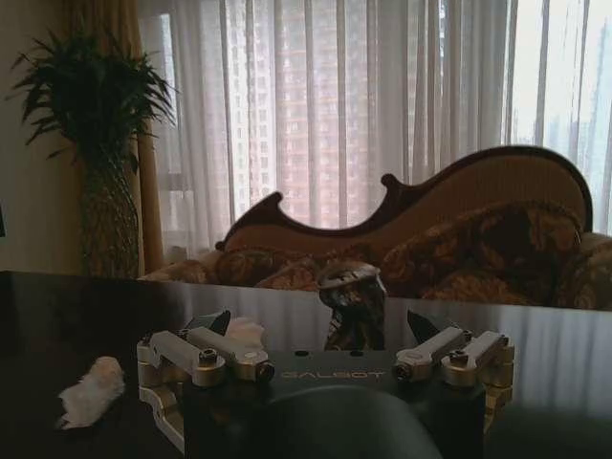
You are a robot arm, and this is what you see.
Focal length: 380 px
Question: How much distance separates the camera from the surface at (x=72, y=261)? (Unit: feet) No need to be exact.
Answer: It's 9 ft away.

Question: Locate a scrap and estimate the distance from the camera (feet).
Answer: (x=91, y=390), 1 ft

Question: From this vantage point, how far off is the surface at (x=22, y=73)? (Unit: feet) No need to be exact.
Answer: It's 8 ft away.

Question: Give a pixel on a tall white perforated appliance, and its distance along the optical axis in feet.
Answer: I'd need a view that shows the tall white perforated appliance, and this one doesn't.

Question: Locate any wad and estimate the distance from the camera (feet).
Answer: (x=246, y=331), 1 ft

